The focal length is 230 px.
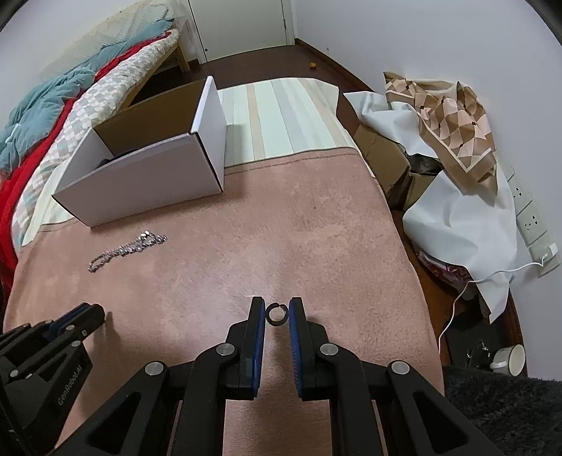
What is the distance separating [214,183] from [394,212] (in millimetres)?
655

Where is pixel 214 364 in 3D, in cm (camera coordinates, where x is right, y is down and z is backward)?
(-2.1, 4.4, -6.3)

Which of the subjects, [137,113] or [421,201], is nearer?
[137,113]

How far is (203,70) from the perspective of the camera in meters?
1.622

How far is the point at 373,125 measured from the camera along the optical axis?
24.95 inches

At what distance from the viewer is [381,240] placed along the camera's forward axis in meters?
0.169

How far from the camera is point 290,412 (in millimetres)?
113

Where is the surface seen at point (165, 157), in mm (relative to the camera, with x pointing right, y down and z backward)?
(-89, -57, -160)

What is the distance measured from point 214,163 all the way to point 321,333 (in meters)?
0.158

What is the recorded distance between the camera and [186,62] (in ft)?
5.407

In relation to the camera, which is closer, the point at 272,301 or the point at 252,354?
the point at 252,354

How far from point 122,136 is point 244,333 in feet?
0.996

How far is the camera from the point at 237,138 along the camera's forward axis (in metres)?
0.252

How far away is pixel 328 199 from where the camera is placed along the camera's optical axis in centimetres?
19.4

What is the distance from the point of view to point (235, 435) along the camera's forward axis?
4.12 inches

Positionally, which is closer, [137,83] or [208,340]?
[208,340]
